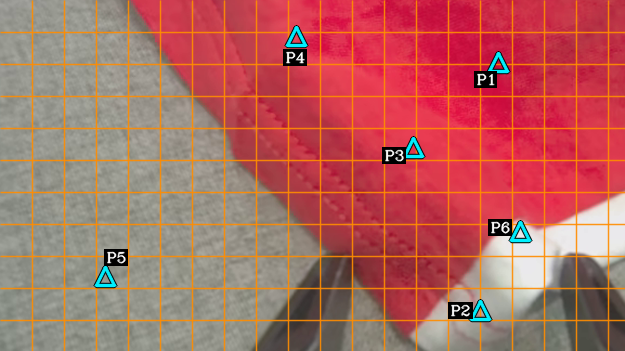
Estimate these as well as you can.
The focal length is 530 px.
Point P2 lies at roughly 0.086 meters from the camera.
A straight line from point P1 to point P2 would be 0.054 meters long.
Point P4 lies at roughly 0.107 meters from the camera.
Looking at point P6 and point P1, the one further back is point P1.
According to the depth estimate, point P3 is 0.092 meters from the camera.
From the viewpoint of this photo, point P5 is 0.102 meters away.
